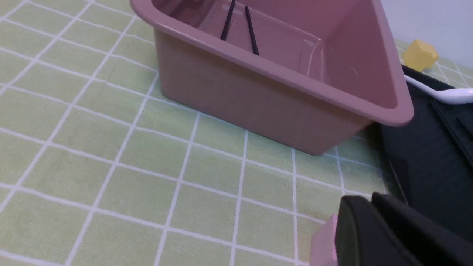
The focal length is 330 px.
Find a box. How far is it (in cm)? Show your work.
Position in the image: (258, 95)
Endpoints: (159, 77), (402, 77)
Size in the image = 402 - 159 = 243 px
Real size: about 20.6 cm
Depth = focal length * real size / size in the image = 330 * 20.6 / 243 = 28.0 cm
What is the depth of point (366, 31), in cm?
37.5
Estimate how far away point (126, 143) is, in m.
0.25
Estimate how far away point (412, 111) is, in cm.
25.2
